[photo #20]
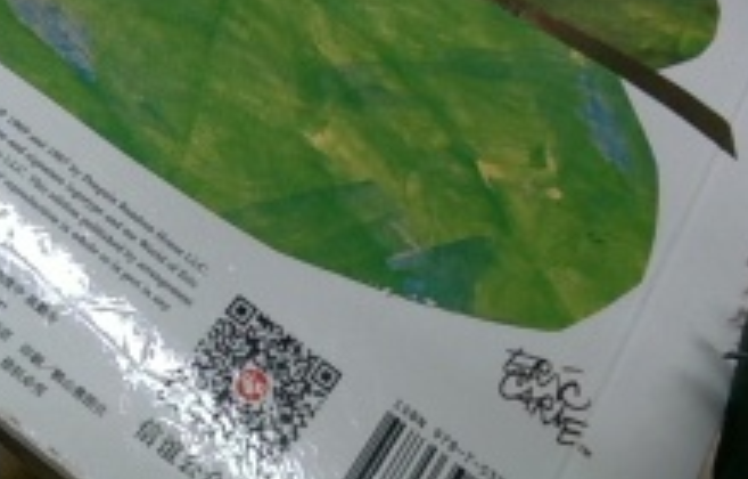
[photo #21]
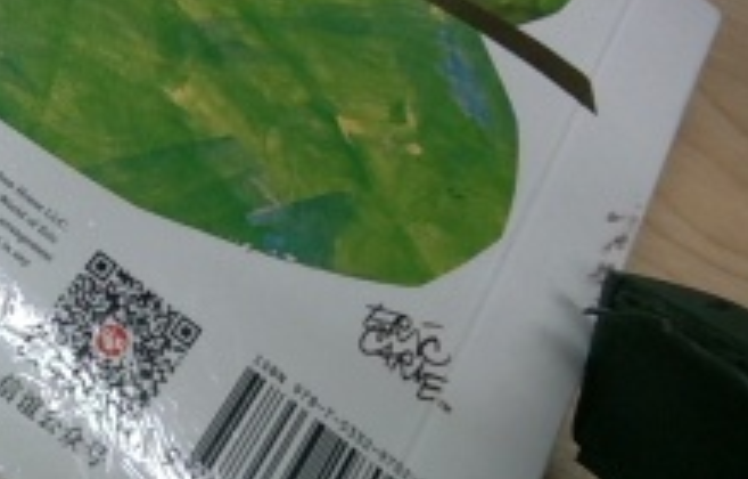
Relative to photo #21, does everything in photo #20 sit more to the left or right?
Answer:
right
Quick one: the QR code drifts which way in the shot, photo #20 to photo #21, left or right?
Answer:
left
